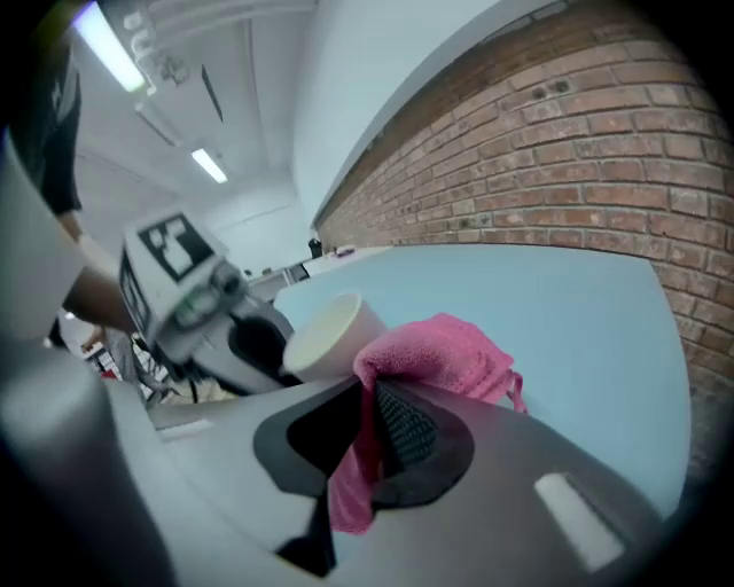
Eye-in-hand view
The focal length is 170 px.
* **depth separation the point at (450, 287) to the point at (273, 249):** 328 cm
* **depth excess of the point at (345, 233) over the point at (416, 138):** 132 cm
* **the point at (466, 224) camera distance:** 60 cm
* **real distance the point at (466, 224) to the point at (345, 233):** 152 cm
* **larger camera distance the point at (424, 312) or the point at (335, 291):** the point at (335, 291)
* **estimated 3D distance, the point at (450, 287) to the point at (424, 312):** 10 cm
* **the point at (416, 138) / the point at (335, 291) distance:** 74 cm
